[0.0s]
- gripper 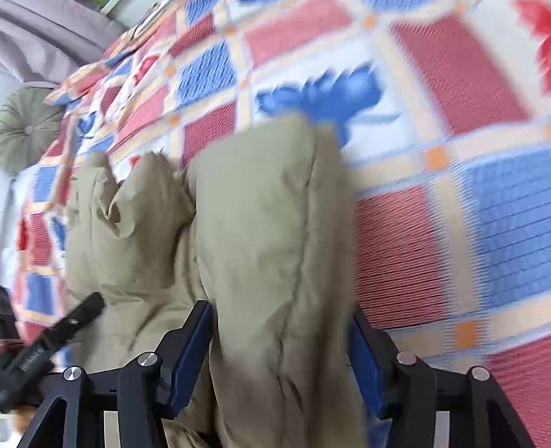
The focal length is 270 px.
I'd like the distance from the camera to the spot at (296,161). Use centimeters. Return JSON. {"result_cm": 11.8}
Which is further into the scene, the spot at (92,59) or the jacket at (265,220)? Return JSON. {"result": "spot at (92,59)"}
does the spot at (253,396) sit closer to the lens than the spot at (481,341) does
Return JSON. {"result": true}
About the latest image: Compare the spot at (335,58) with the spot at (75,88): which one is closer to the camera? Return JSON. {"result": "spot at (335,58)"}
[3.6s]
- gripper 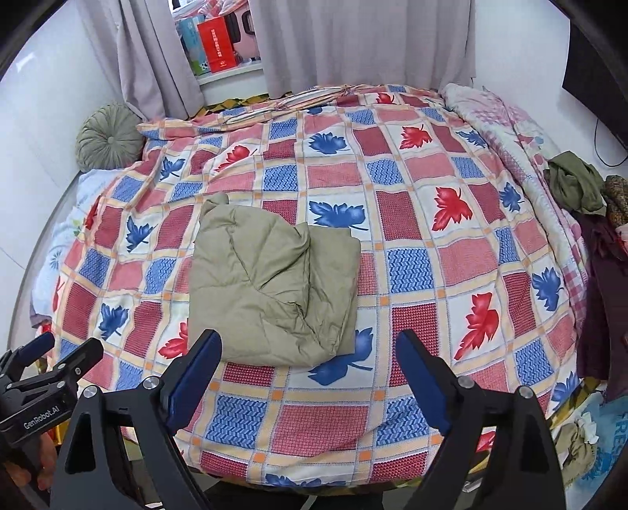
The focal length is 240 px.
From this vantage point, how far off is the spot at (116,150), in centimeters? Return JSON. {"result_cm": 72.7}
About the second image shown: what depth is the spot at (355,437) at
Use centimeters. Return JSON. {"result_cm": 31.4}
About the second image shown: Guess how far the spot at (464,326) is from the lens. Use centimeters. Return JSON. {"result_cm": 38.7}
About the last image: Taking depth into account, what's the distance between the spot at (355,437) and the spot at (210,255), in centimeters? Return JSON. {"result_cm": 40.0}
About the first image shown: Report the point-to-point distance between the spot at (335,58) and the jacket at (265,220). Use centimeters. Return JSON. {"result_cm": 21.8}
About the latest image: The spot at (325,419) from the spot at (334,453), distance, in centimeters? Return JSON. {"result_cm": 6.2}
